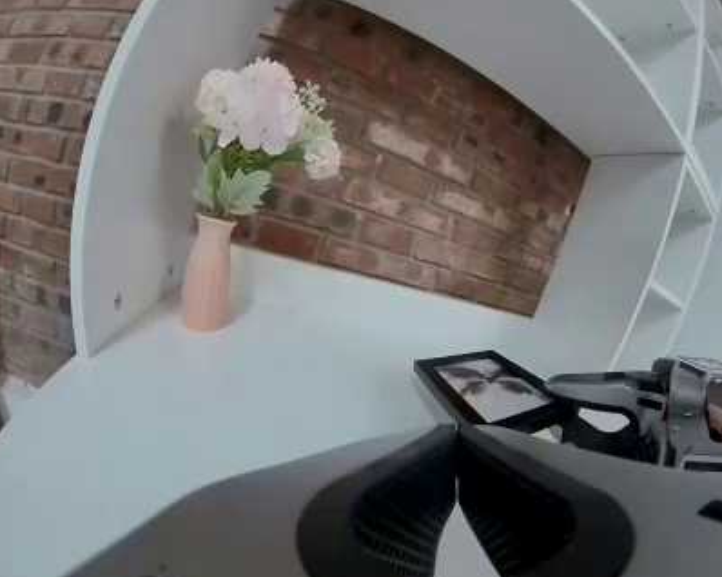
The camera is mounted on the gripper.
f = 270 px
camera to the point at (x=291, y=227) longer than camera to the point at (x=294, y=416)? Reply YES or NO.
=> YES
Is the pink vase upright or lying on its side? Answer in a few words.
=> Standing upright
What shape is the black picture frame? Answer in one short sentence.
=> The black picture frame is rectangular.
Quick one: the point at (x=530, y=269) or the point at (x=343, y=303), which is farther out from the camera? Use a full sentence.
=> Of the point at (x=343, y=303) and the point at (x=530, y=269), the camera is farther from the point at (x=530, y=269).
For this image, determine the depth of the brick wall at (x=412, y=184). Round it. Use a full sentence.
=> The distance between the lens and the brick wall at (x=412, y=184) is 52 centimetres.
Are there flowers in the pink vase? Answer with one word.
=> Yes
